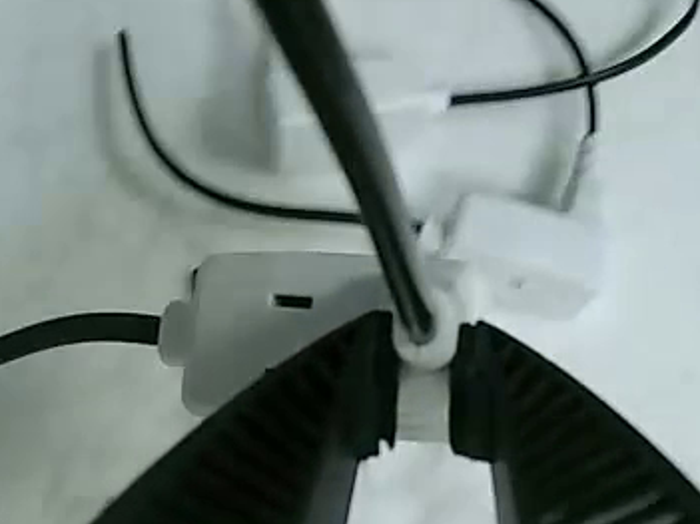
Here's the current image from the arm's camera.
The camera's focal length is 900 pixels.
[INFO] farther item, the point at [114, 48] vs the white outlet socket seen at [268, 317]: point at [114, 48]
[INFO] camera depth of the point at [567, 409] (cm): 11
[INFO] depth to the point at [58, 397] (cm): 25
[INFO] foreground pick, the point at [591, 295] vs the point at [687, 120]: point at [591, 295]
